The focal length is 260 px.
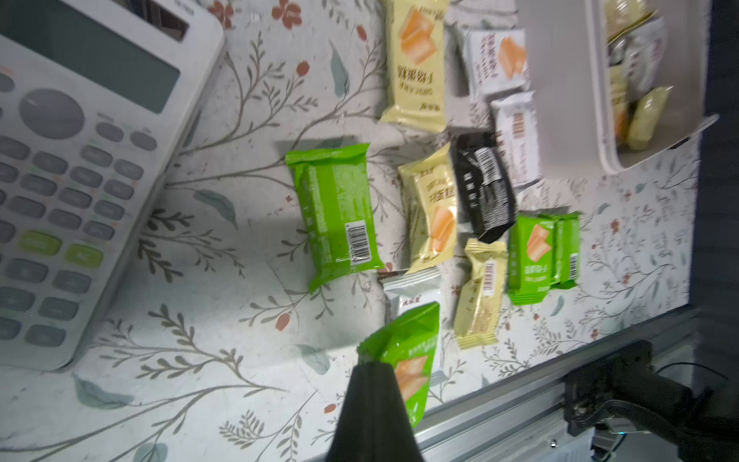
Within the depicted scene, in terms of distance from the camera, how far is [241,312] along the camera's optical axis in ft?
0.50

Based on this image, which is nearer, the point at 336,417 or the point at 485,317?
the point at 336,417

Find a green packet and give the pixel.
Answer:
(411, 343)

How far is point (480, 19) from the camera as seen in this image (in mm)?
216

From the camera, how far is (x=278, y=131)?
0.16m

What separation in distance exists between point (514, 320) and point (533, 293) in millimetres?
31

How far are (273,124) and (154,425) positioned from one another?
16.9 cm

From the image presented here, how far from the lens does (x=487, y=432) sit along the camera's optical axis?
0.25 metres

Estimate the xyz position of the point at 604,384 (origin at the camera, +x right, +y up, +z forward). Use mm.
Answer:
(296, -181, 323)

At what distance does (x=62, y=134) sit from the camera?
0.11 m

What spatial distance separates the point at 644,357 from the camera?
1.216 feet

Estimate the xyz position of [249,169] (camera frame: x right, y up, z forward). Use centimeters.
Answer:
(-6.9, 3.3, 15.1)

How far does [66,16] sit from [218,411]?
192 mm

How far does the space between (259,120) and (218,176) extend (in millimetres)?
38

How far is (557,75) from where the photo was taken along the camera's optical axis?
0.22 m

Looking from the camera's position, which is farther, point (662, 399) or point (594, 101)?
point (662, 399)

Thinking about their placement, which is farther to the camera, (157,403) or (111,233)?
(157,403)

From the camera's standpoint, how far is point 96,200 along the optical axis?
0.370 ft
